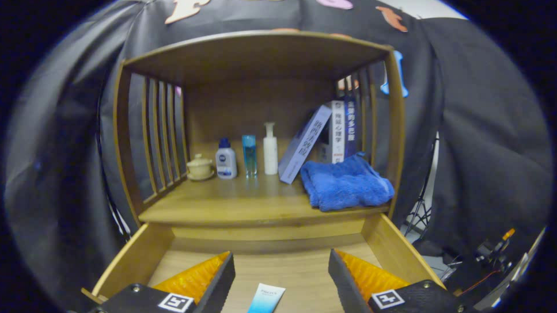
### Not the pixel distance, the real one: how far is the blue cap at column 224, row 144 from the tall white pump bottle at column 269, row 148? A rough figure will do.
Around 14 centimetres, point to point.

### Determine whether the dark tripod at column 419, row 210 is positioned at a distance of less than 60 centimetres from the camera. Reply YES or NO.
NO.

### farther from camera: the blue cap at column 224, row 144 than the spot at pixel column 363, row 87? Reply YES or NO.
YES.

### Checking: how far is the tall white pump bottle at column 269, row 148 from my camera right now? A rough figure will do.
Around 59 centimetres.

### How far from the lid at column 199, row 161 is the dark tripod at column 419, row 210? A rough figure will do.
About 135 centimetres.

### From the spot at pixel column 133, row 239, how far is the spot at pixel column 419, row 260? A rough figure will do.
Somewhere around 50 centimetres.

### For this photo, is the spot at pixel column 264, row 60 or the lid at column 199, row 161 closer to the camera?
It's the spot at pixel column 264, row 60.

